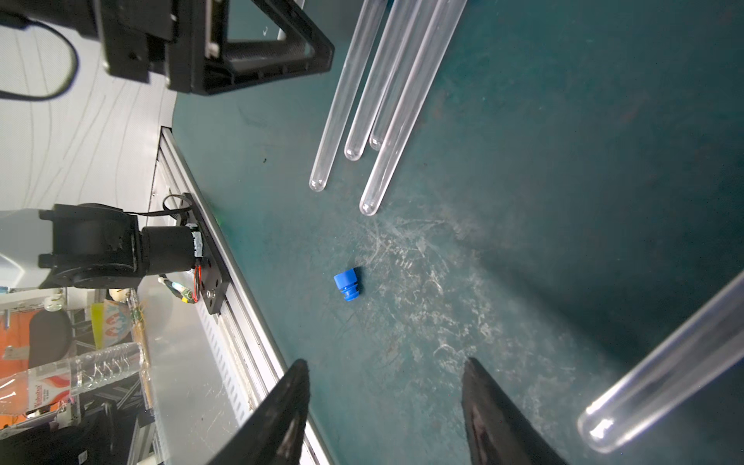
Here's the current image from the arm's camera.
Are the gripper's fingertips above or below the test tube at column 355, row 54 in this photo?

In the photo, the gripper's fingertips are below the test tube at column 355, row 54.

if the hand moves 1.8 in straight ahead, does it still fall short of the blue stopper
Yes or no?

yes

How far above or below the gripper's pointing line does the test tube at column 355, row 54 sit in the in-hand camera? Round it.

Aligning the fingers with the test tube at column 355, row 54, as seen in the wrist camera, takes a vertical move of 4 in up.

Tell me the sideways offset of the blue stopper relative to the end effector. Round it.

The left-right offset of the blue stopper with respect to the end effector is 1 in to the left.

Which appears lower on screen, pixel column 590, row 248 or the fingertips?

In the photo, the fingertips appear lower than pixel column 590, row 248.

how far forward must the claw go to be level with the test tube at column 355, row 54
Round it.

Projected onto the approach axis, the distance from the fingertips to the test tube at column 355, row 54 comes to 7 in.

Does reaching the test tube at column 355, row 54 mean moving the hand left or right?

To line up with the test tube at column 355, row 54, the gripper must shift left.

